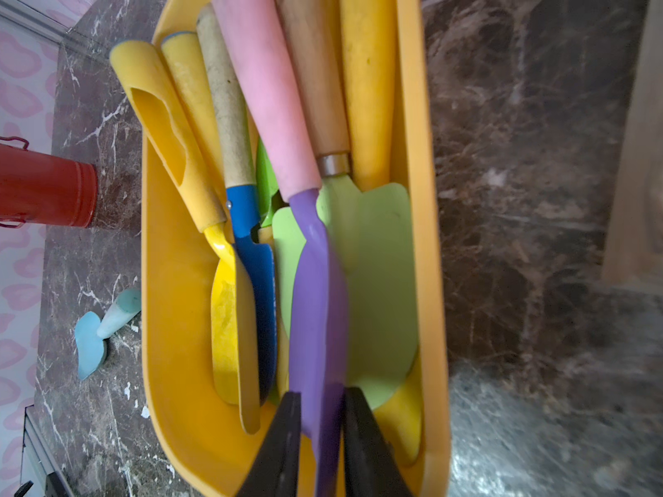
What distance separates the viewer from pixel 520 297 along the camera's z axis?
12.0 centimetres

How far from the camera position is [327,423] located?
87mm

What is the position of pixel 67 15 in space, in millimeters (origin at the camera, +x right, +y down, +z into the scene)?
(-500, -410, 497)

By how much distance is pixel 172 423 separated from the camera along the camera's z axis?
14.7cm

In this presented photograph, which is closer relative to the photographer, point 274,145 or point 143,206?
point 274,145

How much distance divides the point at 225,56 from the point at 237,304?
122mm

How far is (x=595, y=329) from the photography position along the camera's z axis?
10.8 cm

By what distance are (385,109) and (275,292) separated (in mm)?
96

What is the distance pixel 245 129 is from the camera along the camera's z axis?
0.153m

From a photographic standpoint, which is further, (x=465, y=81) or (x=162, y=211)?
(x=162, y=211)

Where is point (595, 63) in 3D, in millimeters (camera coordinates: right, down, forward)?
(99, -65, 111)

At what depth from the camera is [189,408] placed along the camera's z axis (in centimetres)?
15.7

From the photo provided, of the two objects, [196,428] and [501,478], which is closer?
[501,478]

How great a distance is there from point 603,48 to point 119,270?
43.8cm

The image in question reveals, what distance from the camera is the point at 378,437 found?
73 mm

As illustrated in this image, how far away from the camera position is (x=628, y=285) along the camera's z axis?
9.9 cm

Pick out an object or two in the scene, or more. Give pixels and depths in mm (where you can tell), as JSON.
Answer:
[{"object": "purple shovel", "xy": [310, 279]}, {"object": "box", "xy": [175, 323], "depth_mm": 166}]

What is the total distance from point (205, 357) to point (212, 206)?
0.092m
